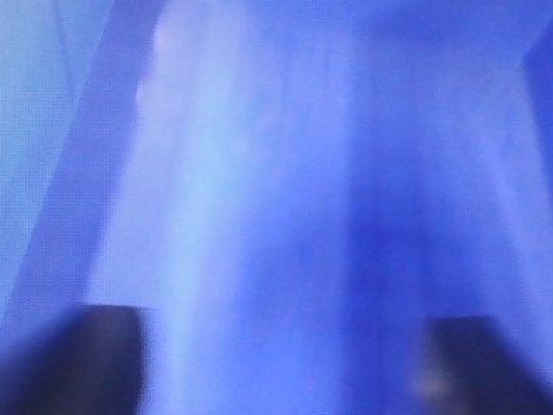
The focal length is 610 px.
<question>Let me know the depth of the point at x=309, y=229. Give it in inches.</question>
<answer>14.1 in from the camera.</answer>
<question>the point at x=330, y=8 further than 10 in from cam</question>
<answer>Yes</answer>
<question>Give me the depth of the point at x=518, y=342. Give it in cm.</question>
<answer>The point at x=518, y=342 sits about 34.5 cm away.</answer>
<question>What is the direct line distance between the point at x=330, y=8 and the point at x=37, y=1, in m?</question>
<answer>Around 0.222 m, point to point.</answer>
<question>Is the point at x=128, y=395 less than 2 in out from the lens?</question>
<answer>No</answer>
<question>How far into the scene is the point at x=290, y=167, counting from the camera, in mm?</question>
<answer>Its depth is about 380 mm.</answer>
